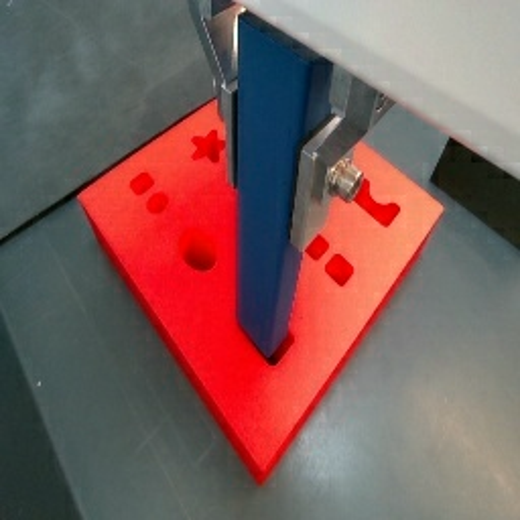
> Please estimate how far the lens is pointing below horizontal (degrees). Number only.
53
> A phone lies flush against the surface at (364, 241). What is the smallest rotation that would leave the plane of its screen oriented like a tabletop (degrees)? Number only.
0
